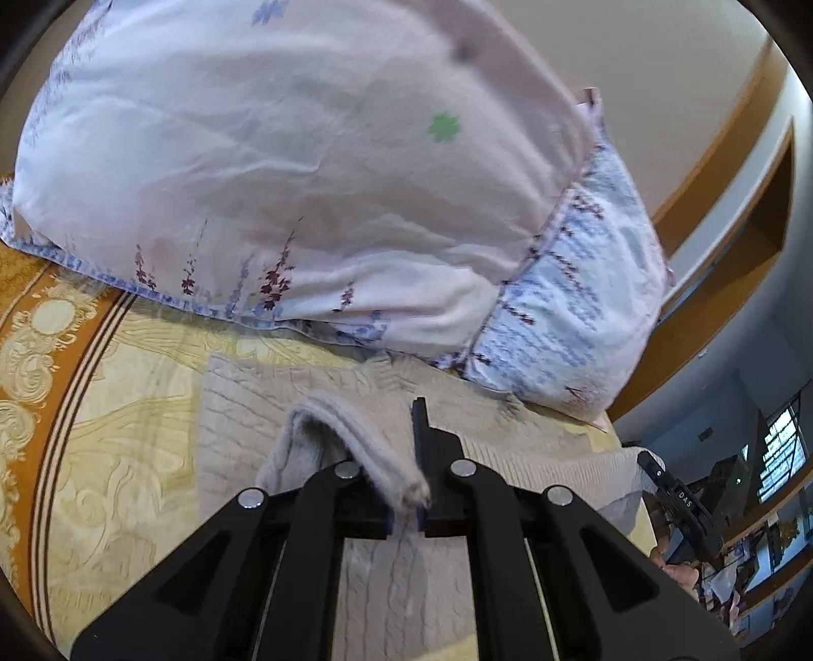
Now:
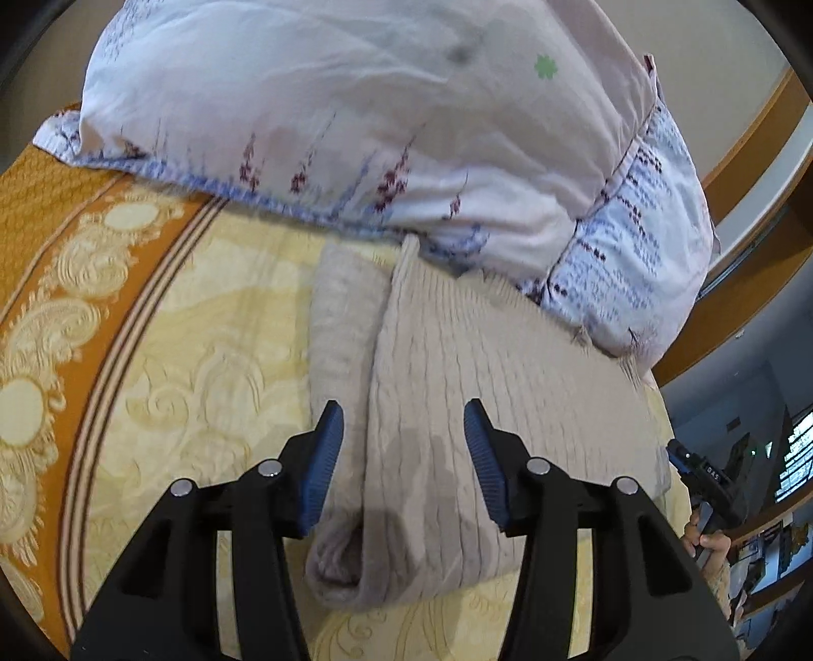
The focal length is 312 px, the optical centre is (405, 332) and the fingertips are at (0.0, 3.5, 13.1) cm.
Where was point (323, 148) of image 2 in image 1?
[201, 255]
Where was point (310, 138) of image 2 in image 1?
[188, 246]
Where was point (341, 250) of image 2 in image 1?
[223, 360]
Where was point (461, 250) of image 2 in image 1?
[362, 337]
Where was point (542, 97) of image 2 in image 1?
[441, 165]
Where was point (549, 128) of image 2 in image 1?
[453, 199]
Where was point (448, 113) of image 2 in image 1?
[325, 202]
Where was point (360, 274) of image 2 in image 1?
[239, 386]
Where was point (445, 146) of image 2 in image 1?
[330, 236]
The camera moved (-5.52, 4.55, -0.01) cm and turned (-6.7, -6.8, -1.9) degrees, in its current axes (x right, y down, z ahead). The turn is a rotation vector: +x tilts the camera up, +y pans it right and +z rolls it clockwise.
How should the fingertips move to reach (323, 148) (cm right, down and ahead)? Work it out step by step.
Same point in image 1: (201, 255)
Lens distortion: too large to triangulate
Depth by eye: about 17.2 cm
Right of the camera: about -5.3 cm
Down from the camera: about -11.9 cm
From the fingertips = (right, down, depth) - fingertips = (-5.3, -11.9, 17.2) - (0.0, 3.5, 13.1) = (-5.3, -15.4, 4.1) cm
Between the fingers? no
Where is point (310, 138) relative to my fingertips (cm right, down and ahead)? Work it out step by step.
Same point in image 1: (188, 246)
Lens distortion: too large to triangulate
Depth by eye: about 16.3 cm
Right of the camera: about -6.0 cm
Down from the camera: about -12.3 cm
From the fingertips = (right, down, depth) - fingertips = (-6.0, -12.3, 16.3) - (0.0, 3.5, 13.1) = (-6.0, -15.8, 3.2) cm
Between the fingers? no
